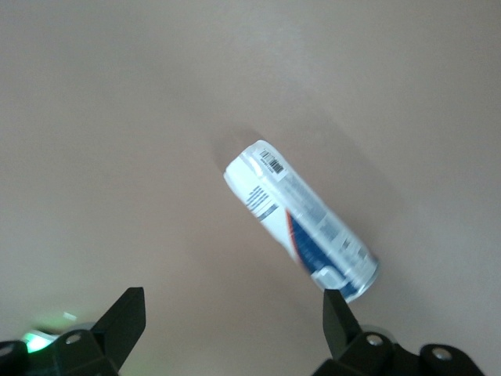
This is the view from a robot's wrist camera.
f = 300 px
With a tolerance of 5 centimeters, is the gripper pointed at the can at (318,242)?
no
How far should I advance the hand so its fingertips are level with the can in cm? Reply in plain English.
Roughly 17.8 centimeters ahead of the tips.
